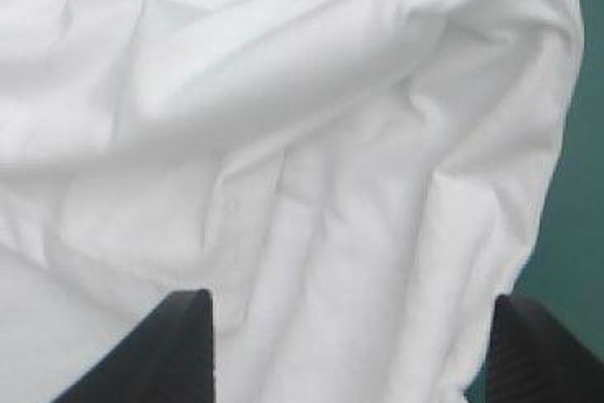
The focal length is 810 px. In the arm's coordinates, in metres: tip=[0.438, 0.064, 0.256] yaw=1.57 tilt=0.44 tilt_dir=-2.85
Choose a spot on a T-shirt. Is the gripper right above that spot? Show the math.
T-shirt: pixel (146, 108)
Spot straight below the gripper: (407, 257)
Error right in the picture: about -0.081 m
Error up in the picture: about 0.048 m
Picture right, in the arm's axes = (cos(yaw), sin(yaw)) = (cos(1.57), sin(1.57)) = (0.001, 1.000)
Picture up, in the arm's axes = (-sin(yaw), cos(yaw)) = (-1.000, 0.001)
Move = error right * picture right + error up * picture up = -0.081 * (0.001, 1.000) + 0.048 * (-1.000, 0.001) = (-0.048, -0.081) m
New position = tip + move = (0.438, 0.064) + (-0.048, -0.081) = (0.390, -0.017) m
Length of the move = sqrt((-0.048)^2 + (-0.081)^2) = 0.094 m
Lined up (within 0.02 m)? 0.094 >= 0.02, so no
